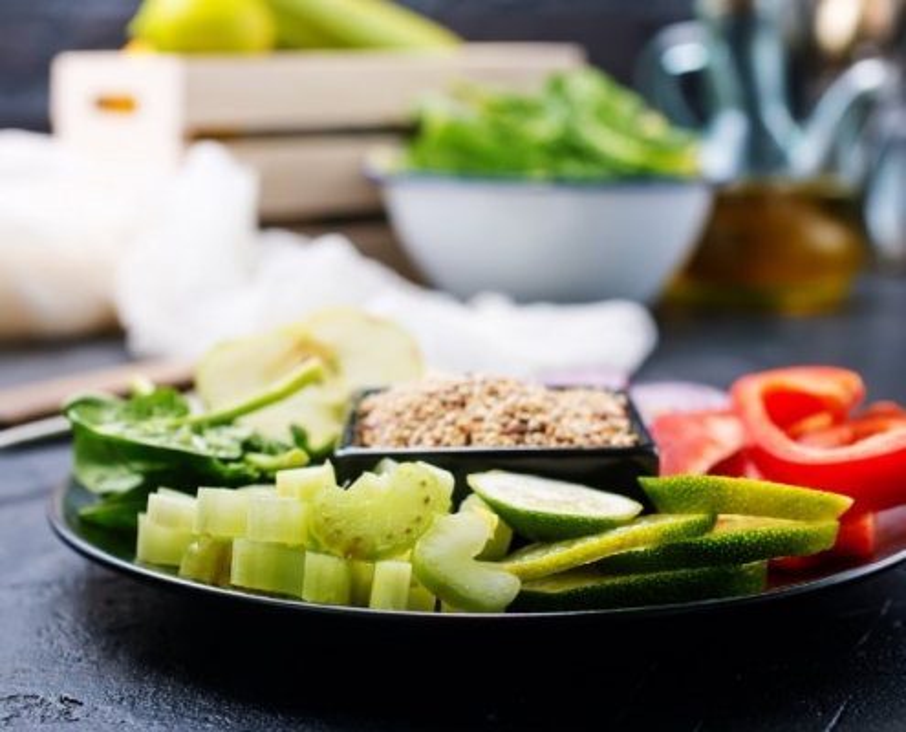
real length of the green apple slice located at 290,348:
2.9 inches
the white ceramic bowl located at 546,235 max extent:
5.4 inches
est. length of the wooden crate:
10.0 inches
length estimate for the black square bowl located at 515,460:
3.6 inches
